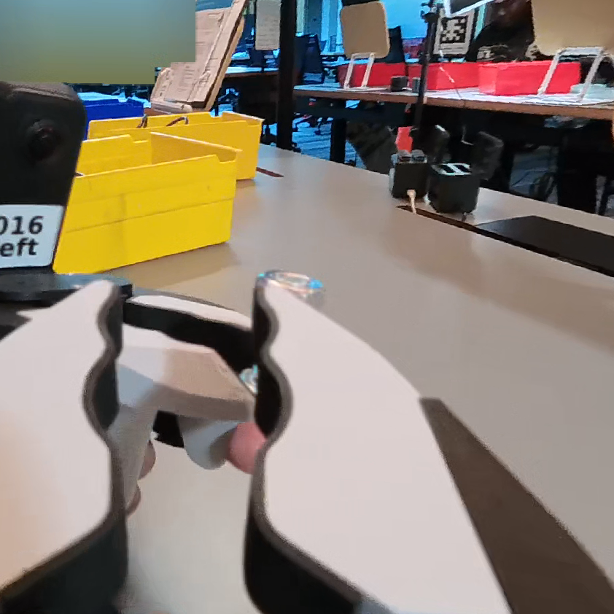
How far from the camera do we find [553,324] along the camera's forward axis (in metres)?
0.506

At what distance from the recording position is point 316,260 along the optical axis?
2.061 ft

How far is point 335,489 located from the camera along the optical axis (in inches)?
3.17

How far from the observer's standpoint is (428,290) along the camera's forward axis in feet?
1.840

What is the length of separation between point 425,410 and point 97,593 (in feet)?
0.185

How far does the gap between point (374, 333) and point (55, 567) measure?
0.420 metres

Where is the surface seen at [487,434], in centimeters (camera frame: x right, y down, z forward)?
(9.9, 7.4, 36.2)

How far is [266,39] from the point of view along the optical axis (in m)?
4.092

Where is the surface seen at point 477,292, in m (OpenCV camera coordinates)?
(0.144, -0.012, 0.565)

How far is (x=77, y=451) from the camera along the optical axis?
7.8cm

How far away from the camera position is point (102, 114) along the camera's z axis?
1380 mm

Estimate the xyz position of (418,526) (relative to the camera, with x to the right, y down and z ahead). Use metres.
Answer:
(0.013, 0.028, 0.077)

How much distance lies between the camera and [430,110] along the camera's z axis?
2.546 m

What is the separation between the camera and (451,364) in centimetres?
43.7
